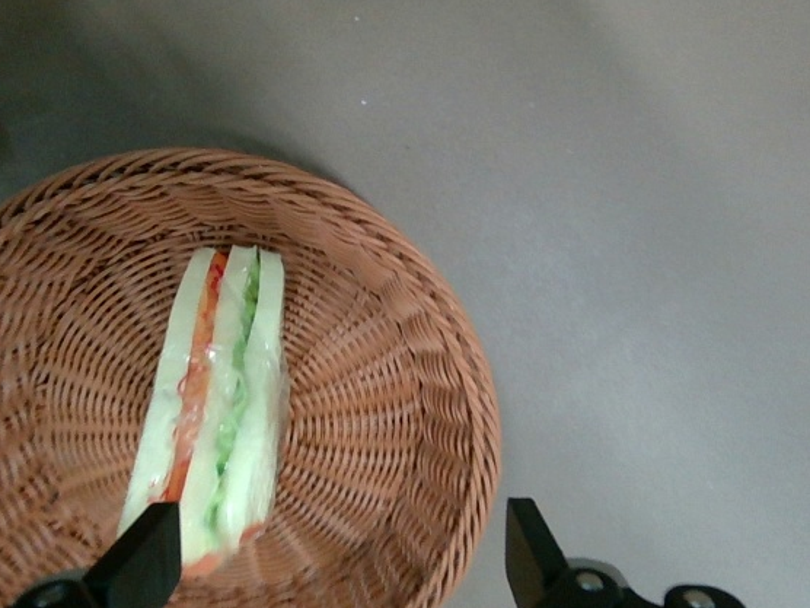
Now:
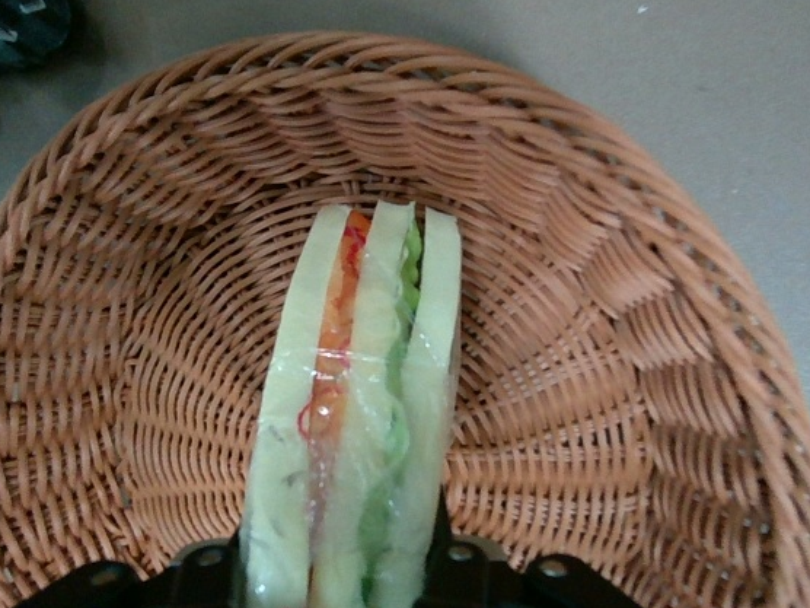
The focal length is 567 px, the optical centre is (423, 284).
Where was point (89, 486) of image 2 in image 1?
[21, 488]
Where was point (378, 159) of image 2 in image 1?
[208, 217]
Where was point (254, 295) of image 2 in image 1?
[134, 320]
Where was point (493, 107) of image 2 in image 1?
[274, 185]
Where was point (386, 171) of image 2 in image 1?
[216, 223]
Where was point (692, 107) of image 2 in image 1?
[404, 159]
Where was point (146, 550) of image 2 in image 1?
[77, 528]
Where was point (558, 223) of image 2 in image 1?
[331, 243]
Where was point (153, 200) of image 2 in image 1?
[47, 266]
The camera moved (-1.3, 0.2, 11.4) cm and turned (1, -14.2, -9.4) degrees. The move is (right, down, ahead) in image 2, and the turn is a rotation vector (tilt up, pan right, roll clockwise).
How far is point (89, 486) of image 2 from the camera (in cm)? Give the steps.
Match in image 1: (21, 488)
Lens distortion: small
Without the rotation = (21, 488) rotated by (-1, 14.2, 9.4) degrees = (178, 422)
Shift in x = 178 - 89 = 89 px
Pixels from centre = 178 - 423 = -245 px
Depth = (focal length * move right - pixels from centre * move ahead) / shift = (567 * (-1.3) - (-245) * 11.4) / 89 = (-737.1 - (-2793)) / 89 = 2055.9 / 89 = 23.1 cm
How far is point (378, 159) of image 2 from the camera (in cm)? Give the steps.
Match in image 1: (208, 217)
Lens distortion: small
Without the rotation = (208, 217) rotated by (-1, 14.2, 9.4) degrees = (369, 209)
Shift in y = 209 - 159 = 50 px
Pixels from centre = 209 - 284 = -75 px
Depth = (focal length * move down - pixels from centre * move ahead) / shift = (567 * 0.2 - (-75) * 11.4) / 50 = (113.4 - (-855)) / 50 = 968.4 / 50 = 19.4 cm
